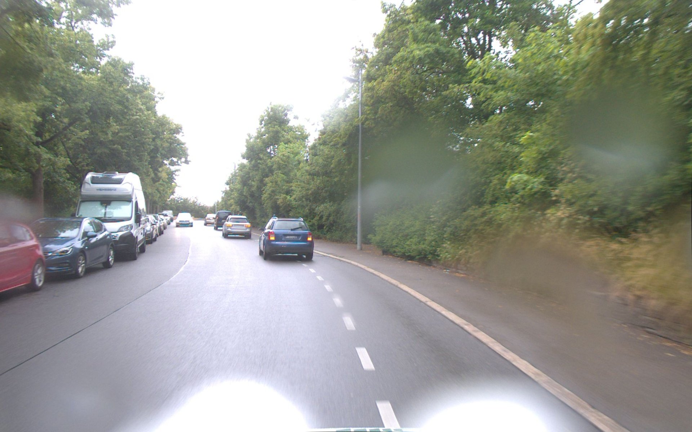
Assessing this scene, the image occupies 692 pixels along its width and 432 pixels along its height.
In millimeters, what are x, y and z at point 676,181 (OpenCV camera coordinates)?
(5260, -482, 9432)

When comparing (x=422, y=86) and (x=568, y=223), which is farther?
(x=422, y=86)

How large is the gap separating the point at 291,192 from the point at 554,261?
33.3m

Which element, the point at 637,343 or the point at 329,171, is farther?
the point at 329,171

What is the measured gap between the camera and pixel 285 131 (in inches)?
2035

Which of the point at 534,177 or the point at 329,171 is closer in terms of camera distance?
the point at 534,177

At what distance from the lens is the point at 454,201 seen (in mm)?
16054

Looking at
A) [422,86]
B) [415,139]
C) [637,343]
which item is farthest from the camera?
[415,139]

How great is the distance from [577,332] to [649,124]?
4.24 m

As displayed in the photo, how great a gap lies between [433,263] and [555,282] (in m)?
7.51

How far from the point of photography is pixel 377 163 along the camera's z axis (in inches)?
1088

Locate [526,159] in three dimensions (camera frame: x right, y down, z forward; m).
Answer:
(3.65, -1.05, 12.15)

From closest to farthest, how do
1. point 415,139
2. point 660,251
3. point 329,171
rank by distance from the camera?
1. point 660,251
2. point 415,139
3. point 329,171

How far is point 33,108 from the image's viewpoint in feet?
53.9

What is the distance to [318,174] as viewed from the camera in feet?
127

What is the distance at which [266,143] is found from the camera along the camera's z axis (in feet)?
172

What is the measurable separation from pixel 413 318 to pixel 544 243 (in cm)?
366

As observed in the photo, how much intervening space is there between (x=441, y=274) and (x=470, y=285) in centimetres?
222

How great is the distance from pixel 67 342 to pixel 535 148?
9.25 metres

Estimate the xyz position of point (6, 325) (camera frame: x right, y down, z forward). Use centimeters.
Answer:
(-495, 155, 836)

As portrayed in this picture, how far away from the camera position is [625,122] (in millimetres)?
10507

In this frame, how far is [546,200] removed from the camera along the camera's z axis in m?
12.2

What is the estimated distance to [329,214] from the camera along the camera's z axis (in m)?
35.0
